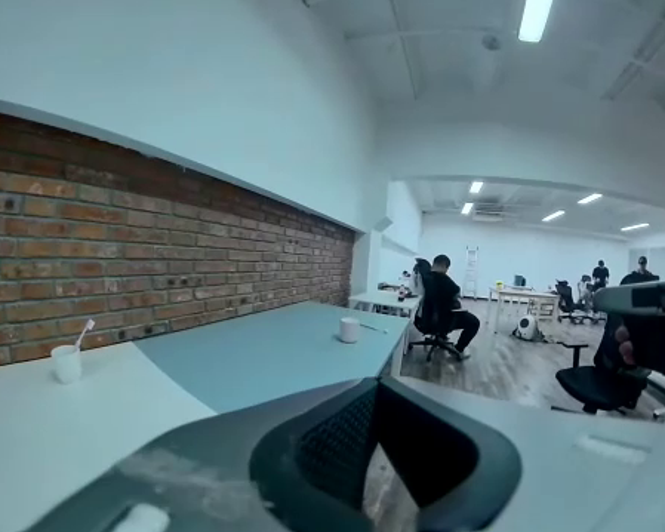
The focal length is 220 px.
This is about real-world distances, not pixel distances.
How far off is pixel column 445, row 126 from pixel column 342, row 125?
The Euclidean distance from pixel column 342, row 125 to pixel column 445, row 126 measures 127.2 centimeters.

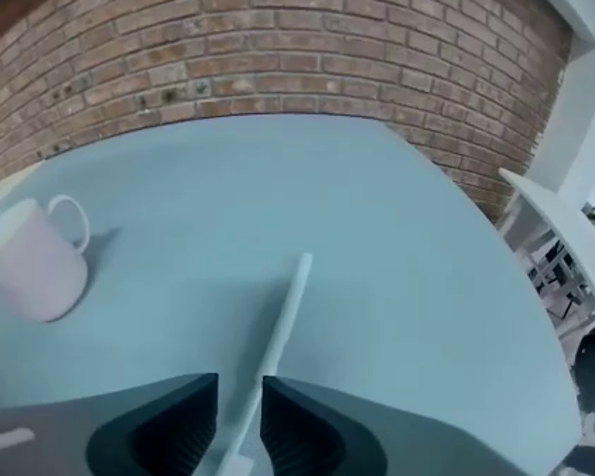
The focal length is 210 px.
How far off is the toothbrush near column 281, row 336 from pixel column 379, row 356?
The Euclidean distance from pixel column 379, row 356 to the toothbrush near column 281, row 336 measures 6.8 centimeters.

